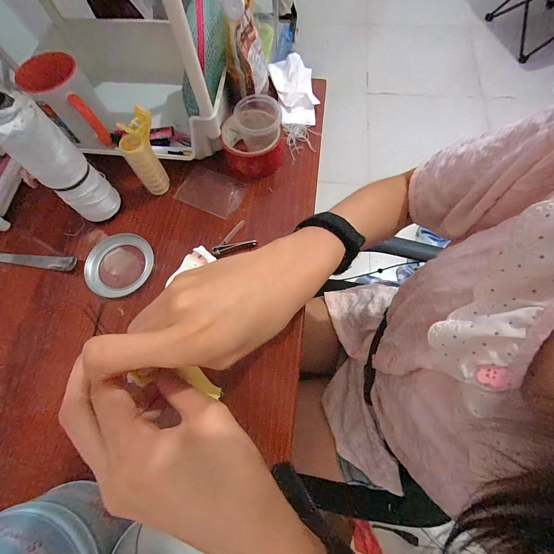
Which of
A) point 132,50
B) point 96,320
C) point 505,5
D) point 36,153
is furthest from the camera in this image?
point 505,5

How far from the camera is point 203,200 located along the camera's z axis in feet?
1.350

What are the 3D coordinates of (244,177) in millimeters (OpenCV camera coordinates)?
(-49, -149, 424)

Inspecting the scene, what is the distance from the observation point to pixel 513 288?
0.181m

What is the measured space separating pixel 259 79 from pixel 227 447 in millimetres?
445

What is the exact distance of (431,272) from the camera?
10.43 inches

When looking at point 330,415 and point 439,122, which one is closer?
point 330,415

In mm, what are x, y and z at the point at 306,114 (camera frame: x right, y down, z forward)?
(48, -264, 458)

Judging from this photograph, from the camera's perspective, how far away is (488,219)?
243 mm

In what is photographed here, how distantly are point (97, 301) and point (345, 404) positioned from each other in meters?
0.419

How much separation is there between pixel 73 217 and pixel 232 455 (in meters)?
0.405

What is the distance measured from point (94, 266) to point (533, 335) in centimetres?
44.5

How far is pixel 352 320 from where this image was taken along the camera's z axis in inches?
20.77

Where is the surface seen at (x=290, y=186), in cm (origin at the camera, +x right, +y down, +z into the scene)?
(1.9, -13.3, 41.4)

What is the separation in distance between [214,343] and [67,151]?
0.305m

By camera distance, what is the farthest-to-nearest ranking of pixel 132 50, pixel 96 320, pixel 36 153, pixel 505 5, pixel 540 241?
pixel 505 5
pixel 132 50
pixel 96 320
pixel 36 153
pixel 540 241

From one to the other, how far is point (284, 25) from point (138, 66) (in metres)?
1.576

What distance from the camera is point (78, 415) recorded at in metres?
0.142

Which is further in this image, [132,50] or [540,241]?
[132,50]

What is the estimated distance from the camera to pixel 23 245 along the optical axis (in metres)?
0.396

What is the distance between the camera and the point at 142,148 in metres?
0.347

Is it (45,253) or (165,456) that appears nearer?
(165,456)

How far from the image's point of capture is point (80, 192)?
34.7cm
